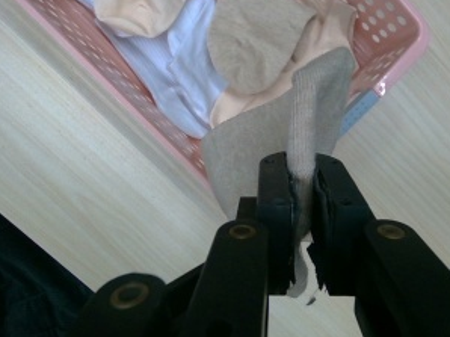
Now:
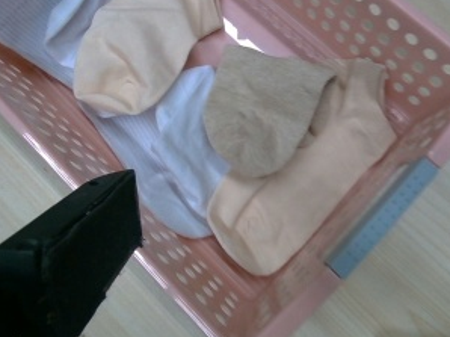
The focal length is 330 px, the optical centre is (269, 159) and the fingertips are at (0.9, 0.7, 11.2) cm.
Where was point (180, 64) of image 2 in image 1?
out of view
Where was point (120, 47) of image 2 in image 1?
out of view
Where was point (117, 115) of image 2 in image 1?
[132, 36]
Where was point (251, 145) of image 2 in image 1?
[246, 69]
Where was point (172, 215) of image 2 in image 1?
[182, 120]
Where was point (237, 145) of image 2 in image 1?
[235, 68]
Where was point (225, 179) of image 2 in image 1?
[224, 94]
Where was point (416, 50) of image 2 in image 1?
[380, 0]
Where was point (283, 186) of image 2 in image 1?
[268, 102]
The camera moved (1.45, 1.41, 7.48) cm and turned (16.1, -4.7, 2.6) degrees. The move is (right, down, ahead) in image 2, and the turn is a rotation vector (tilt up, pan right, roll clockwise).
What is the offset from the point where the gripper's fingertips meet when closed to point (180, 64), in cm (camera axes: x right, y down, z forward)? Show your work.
Match in image 1: out of view, so can't triangulate
Depth ≈ 25.0 cm
Right of the camera = (x - centre x) * depth / focal length = (180 - 269) * 25.0 / 330 = -6.7 cm
Down from the camera = (y - centre y) * depth / focal length = (64 - 159) * 25.0 / 330 = -7.2 cm
From the fingertips = (right, down, depth) - fingertips = (-6.7, -7.2, 25.0) - (0.9, 0.7, 11.2) = (-7.6, -7.9, 13.8) cm
Between the fingers? no
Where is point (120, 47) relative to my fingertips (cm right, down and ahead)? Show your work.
Match in image 1: out of view, so can't triangulate
Depth ≈ 24.1 cm
Right of the camera ≈ -11.0 cm
Down from the camera ≈ -8.3 cm
From the fingertips = (right, down, depth) - fingertips = (-11.0, -8.3, 24.1) - (0.9, 0.7, 11.2) = (-11.9, -9.0, 12.9) cm
Between the fingers? no
